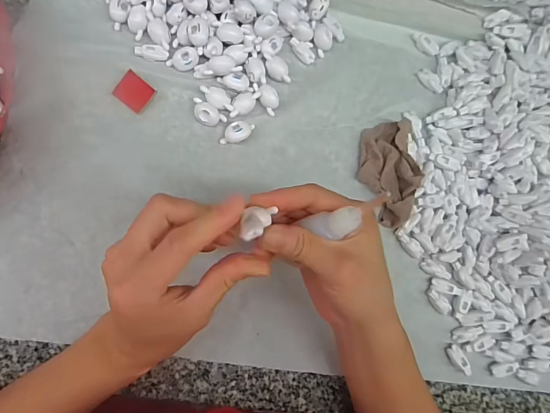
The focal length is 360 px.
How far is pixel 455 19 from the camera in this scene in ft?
1.268

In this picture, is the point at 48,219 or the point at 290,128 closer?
the point at 48,219

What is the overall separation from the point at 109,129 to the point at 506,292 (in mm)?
407

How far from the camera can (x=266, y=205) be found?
9.01 inches

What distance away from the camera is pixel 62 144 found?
0.300m

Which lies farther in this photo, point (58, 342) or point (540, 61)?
point (540, 61)

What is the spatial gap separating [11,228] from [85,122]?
11.0 cm

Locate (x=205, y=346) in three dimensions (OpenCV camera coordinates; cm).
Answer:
(-6.2, 12.3, 31.4)

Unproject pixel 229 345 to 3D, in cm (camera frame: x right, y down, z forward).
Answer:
(-4.1, 12.2, 31.6)

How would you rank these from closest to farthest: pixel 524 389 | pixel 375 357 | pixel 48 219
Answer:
pixel 375 357, pixel 48 219, pixel 524 389

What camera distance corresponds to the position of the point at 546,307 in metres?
0.380

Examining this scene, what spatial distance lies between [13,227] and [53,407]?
14.6 cm

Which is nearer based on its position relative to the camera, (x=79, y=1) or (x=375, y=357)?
(x=375, y=357)

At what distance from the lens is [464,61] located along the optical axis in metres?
0.389

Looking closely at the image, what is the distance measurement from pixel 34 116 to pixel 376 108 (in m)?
0.320

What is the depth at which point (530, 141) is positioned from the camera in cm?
38.6

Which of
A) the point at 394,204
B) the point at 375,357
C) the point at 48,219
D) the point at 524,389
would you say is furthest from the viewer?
the point at 524,389

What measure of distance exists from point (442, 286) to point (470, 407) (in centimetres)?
12.0

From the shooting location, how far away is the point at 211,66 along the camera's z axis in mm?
318

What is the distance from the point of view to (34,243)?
0.936 ft

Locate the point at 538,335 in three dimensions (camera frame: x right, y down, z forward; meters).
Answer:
(0.252, 0.124, 0.381)

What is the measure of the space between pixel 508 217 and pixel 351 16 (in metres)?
0.247

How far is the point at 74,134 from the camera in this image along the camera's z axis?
0.994 feet
